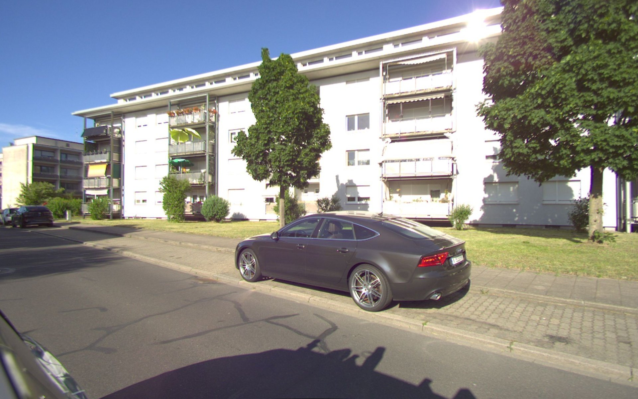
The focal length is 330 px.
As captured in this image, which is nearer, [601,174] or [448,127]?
[601,174]

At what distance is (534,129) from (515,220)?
1321 centimetres

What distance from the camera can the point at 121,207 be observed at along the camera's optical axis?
37.3m

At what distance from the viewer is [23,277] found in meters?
7.62

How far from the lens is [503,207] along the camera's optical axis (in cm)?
2167

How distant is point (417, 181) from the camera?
22602 mm

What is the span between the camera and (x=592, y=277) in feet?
20.1

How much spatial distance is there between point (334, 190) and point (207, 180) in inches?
476

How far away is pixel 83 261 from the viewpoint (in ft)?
33.0

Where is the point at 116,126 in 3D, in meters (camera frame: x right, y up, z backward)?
(-23.51, 8.29, -39.38)

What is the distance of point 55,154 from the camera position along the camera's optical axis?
61.9m

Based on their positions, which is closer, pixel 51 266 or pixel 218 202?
pixel 51 266

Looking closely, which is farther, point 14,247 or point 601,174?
point 14,247

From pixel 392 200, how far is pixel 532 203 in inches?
343

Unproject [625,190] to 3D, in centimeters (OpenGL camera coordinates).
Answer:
(1807, 46, -1922)

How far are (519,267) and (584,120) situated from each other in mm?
4637

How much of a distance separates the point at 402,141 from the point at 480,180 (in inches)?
227

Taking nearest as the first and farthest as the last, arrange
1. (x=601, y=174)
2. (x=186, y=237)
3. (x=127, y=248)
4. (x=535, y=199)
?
(x=601, y=174)
(x=127, y=248)
(x=186, y=237)
(x=535, y=199)

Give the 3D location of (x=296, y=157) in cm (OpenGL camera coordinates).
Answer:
(-78, 176, -1470)

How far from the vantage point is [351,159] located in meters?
31.4

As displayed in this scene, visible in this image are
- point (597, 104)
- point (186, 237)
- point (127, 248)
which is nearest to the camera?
point (597, 104)

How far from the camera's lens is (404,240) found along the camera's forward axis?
4.80m

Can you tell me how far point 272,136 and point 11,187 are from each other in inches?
2741
